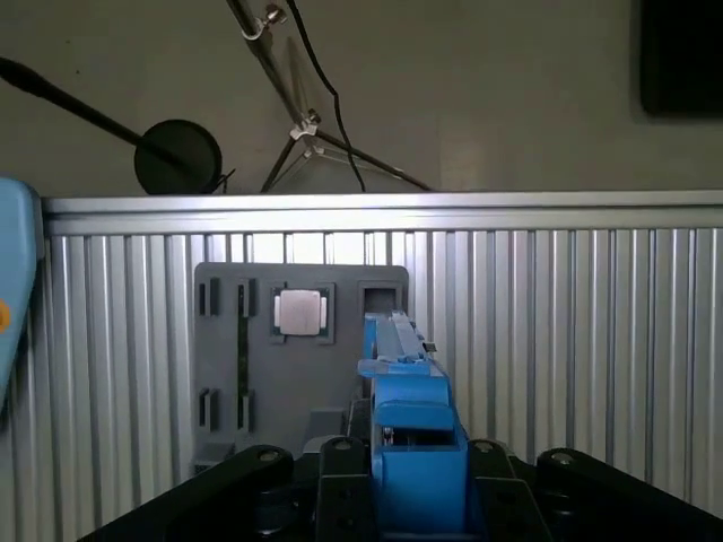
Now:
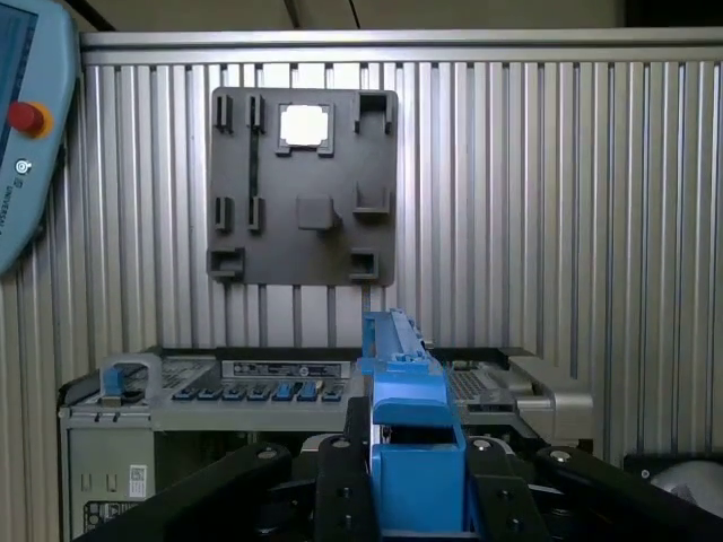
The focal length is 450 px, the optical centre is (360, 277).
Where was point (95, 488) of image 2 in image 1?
out of view
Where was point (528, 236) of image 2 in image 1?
[553, 427]
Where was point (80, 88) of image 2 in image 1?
[46, 262]
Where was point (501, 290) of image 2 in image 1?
hidden
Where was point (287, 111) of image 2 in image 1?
[281, 295]
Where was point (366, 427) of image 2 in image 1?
on the gripper
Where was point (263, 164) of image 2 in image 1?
[254, 352]
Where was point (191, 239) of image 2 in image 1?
[173, 434]
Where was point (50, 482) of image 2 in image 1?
out of view
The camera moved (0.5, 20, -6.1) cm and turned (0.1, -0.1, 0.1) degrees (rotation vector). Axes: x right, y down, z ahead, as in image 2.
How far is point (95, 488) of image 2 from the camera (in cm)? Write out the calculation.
Same point in image 1: out of view, so can't triangulate
Estimated depth ~ 34.4 cm
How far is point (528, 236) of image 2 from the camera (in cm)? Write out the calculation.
Same point in image 1: (553, 427)
Lens distortion: small
Corrected for the turn = (553, 427) rotated by (-0.1, 0.1, -0.1) degrees = (554, 428)
Parallax in y = 428 - 236 = 192 px
Pixels from centre = 428 - 277 = 151 px
Depth = (focal length * move down - pixels from centre * move ahead) / parallax = (450 * 20 - 151 * (-6.1)) / 192 = (9000 - (-921.1)) / 192 = 9921.1 / 192 = 51.7 cm
